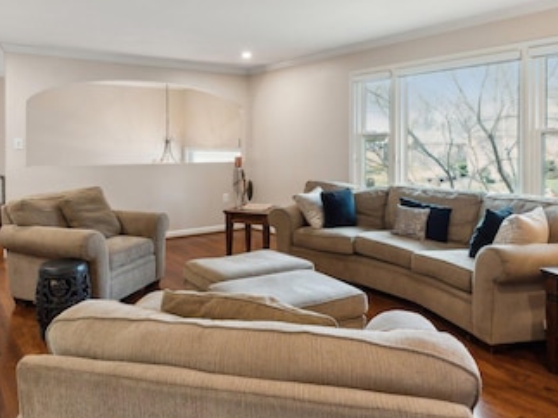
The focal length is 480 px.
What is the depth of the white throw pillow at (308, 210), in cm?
444.1
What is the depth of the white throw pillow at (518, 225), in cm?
300.0
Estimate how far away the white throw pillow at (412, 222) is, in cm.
395.9
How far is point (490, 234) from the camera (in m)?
3.275
